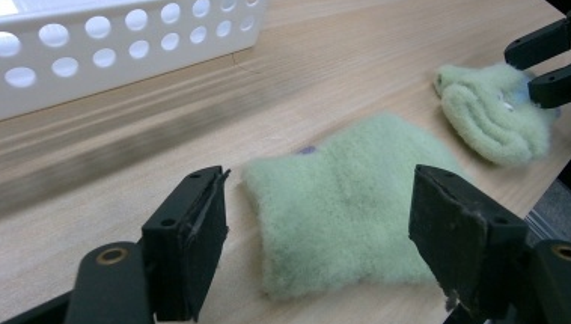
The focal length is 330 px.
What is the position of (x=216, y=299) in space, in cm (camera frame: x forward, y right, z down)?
(12.1, -2.6, 5.1)

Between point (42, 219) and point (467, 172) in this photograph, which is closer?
point (42, 219)

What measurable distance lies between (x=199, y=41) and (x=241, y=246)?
103mm

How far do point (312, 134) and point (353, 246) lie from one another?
0.069 metres

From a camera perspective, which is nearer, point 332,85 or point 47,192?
point 47,192

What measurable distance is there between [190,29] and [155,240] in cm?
11.8

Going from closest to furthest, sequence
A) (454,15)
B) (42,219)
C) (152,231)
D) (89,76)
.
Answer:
(152,231), (42,219), (89,76), (454,15)

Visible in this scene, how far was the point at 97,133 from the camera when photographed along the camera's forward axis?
143 millimetres

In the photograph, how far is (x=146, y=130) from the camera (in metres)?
0.150

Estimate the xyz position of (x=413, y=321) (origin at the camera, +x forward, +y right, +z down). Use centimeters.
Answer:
(13.7, 5.5, 6.9)

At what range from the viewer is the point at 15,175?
0.408 ft

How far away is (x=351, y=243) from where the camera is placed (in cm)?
13.2

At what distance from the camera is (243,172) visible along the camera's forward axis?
5.91 inches

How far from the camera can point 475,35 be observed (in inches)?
11.99

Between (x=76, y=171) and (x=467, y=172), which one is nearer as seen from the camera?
(x=76, y=171)

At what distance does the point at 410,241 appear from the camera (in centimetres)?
12.7

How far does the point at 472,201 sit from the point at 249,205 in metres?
0.093

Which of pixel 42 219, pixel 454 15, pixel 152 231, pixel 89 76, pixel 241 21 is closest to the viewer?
pixel 152 231

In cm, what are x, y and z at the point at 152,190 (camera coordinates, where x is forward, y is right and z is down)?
(13.6, -5.5, 1.2)

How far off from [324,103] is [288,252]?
0.329 feet

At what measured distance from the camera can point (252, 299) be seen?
125mm

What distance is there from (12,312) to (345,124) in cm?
16.3

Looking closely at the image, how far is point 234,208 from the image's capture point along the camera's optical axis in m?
0.142
